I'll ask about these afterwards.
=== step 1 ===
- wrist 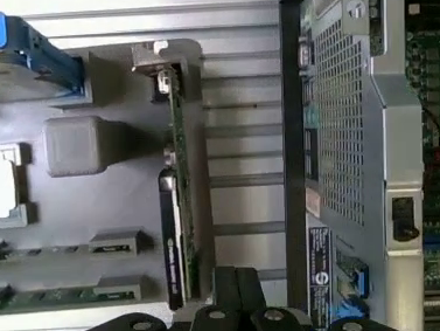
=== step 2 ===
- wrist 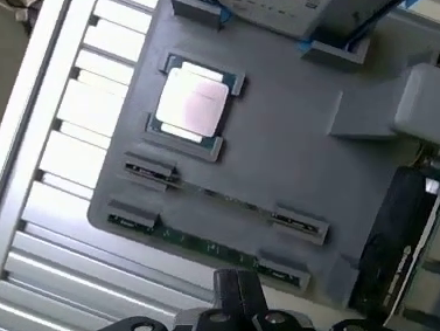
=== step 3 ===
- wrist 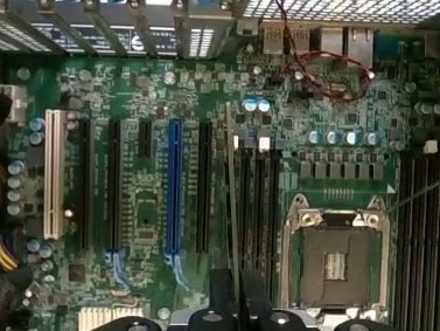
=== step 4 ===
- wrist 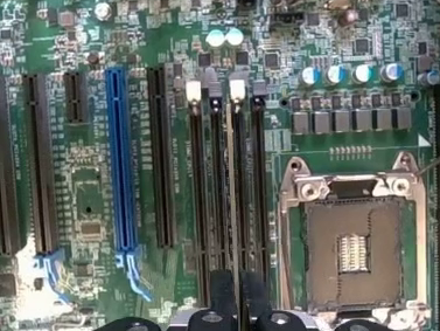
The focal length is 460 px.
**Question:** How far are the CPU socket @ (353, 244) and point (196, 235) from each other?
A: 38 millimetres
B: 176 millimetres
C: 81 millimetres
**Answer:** C

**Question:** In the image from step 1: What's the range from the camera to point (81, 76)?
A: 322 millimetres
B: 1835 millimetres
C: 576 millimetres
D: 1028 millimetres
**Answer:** A

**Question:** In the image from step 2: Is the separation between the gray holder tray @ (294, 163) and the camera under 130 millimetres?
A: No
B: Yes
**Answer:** A

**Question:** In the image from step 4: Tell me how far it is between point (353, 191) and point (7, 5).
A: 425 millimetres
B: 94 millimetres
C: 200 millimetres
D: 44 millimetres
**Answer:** C

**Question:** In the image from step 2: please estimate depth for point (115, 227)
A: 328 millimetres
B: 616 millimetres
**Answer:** A

